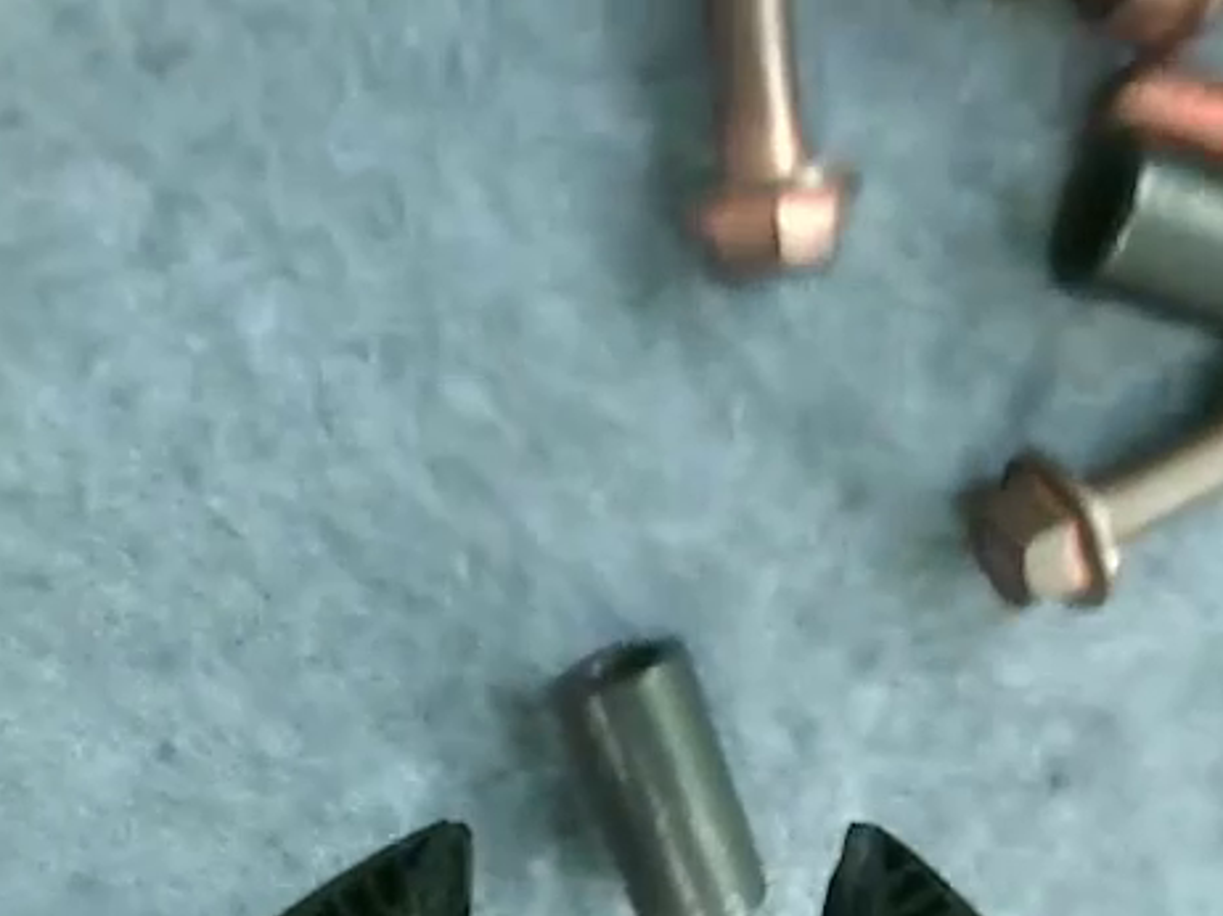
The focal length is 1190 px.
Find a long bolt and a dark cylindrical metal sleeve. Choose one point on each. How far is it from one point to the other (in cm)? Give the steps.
Long bolt: at (771, 221), depth ~ 12.7 cm
Dark cylindrical metal sleeve: at (636, 710), depth ~ 14.1 cm
Offset in the image plane ~ 5.5 cm
Depth offset = 14.1 - 12.7 = 1.4 cm
Straight-line distance = sqrt(offset in the image plane**2 + depth offset**2) = sqrt(5.5**2 + 1.4**2) = 5.7 cm
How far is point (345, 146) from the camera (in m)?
0.137
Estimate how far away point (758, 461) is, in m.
0.148
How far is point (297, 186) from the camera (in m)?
0.138
